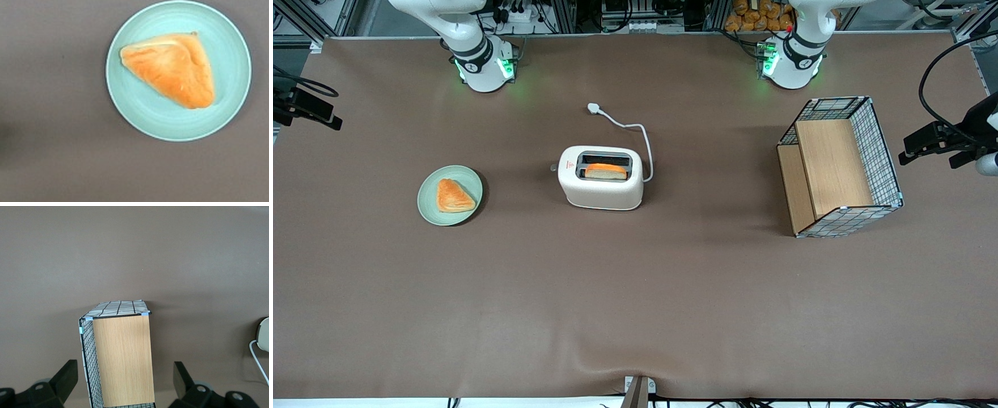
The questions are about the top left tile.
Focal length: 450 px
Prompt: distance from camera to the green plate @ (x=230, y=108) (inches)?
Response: It's roughly 25.0 inches from the lens.

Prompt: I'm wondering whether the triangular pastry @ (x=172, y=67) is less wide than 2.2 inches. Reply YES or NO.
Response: NO

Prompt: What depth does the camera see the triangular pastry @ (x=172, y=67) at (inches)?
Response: Depth: 23.4 inches.

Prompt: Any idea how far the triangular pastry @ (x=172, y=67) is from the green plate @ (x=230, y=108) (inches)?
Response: ~4.3 inches

